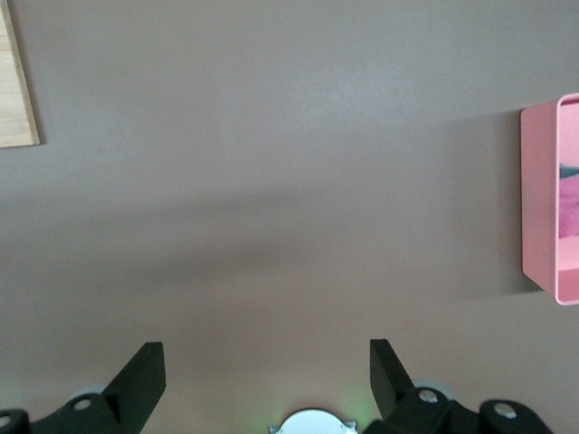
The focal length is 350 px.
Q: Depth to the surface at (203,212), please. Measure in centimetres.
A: 64.1 centimetres
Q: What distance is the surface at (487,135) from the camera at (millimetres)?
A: 594 millimetres
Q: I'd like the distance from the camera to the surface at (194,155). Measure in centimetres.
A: 61.8 centimetres
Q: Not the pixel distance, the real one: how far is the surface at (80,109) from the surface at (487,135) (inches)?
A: 27.8 inches
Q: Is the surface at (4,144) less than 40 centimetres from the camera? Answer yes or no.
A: No
